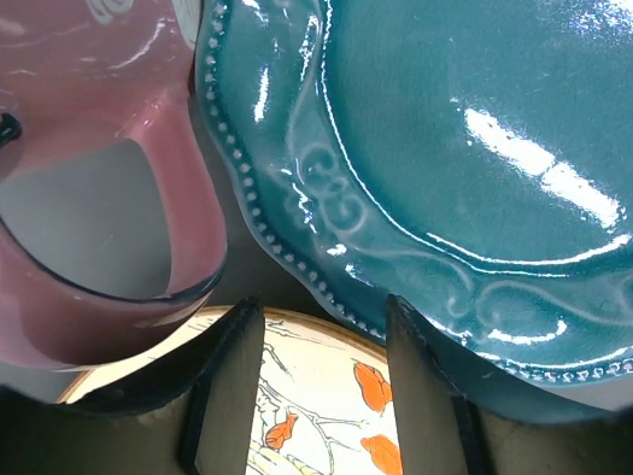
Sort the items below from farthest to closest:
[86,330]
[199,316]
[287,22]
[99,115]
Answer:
[199,316] > [287,22] > [99,115] > [86,330]

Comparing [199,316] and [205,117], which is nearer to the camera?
[205,117]

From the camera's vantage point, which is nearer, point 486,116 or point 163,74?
point 163,74

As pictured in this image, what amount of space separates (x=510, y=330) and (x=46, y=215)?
0.571 feet

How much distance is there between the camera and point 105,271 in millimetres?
186

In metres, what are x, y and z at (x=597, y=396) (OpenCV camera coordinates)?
(0.107, 0.060, 0.175)

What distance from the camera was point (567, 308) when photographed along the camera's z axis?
0.496 feet

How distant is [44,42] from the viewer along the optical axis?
7.7cm

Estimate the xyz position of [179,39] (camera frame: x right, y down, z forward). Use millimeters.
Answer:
(-34, -49, 117)

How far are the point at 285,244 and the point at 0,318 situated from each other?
0.09 meters

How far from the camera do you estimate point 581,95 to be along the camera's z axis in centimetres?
13.8

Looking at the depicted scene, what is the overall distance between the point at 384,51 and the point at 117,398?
0.12 m

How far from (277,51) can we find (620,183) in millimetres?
111

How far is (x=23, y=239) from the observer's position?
0.18m

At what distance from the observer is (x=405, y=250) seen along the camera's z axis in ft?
0.50

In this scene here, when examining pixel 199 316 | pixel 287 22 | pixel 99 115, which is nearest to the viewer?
pixel 99 115

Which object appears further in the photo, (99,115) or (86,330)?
(99,115)

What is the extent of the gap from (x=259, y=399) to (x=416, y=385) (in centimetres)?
10.4

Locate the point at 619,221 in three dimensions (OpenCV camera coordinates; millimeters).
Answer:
(96, -5, 147)

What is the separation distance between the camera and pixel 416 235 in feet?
0.51

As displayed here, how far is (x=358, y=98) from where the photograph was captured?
14.4 centimetres

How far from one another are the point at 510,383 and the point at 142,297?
14.9 centimetres

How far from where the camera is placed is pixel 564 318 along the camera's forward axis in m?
0.15
